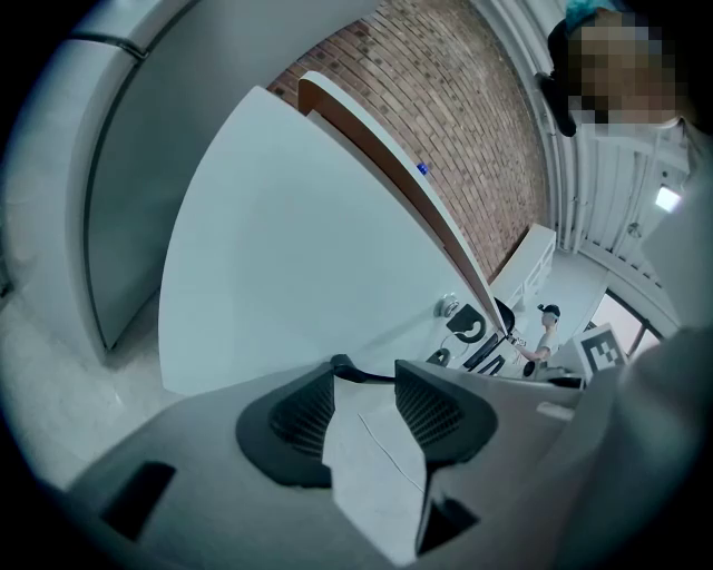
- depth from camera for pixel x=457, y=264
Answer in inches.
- approx. 14.8 inches
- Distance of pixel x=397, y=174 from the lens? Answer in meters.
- approx. 0.197 meters
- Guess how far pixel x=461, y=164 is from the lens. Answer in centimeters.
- approx. 78.7 centimeters
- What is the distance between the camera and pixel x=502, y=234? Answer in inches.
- approx. 48.2 inches
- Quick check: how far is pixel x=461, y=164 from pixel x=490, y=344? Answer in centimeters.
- approx. 136.9 centimeters
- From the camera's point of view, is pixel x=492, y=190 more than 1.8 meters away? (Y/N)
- N
